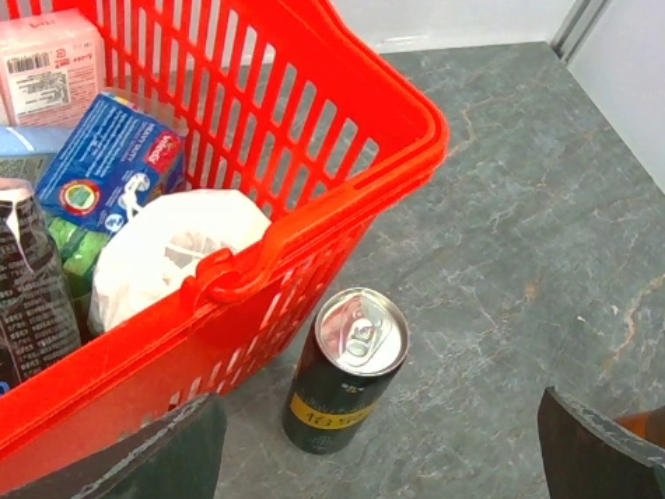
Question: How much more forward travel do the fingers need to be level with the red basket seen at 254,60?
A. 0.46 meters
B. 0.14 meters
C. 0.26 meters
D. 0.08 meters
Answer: C

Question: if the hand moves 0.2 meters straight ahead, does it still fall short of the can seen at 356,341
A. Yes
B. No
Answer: B

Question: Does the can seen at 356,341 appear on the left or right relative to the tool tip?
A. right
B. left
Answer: B

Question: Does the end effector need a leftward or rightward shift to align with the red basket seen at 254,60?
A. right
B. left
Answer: B

